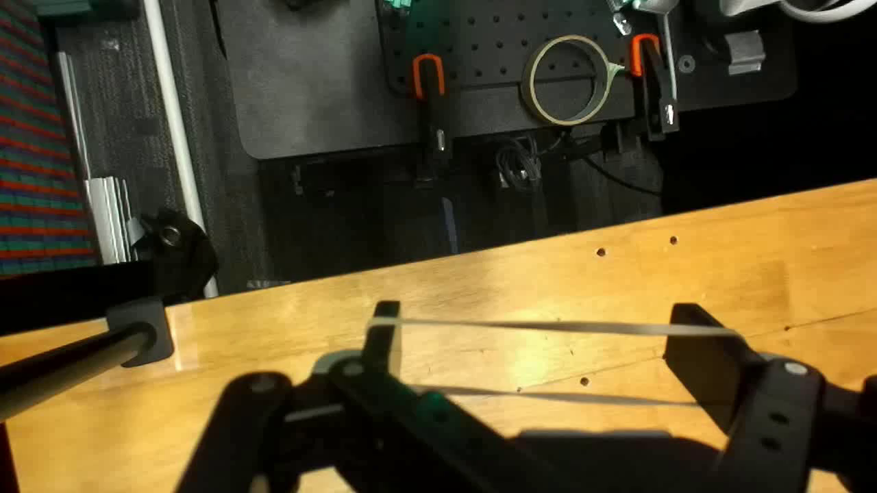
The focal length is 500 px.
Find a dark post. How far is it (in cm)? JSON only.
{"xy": [141, 331], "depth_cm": 43.0}
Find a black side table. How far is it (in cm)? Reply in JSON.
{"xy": [294, 103], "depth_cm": 52.2}
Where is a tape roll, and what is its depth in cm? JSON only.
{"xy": [528, 84], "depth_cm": 53.5}
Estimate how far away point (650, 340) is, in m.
0.533
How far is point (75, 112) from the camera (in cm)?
125.3
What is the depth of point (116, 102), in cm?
126.6
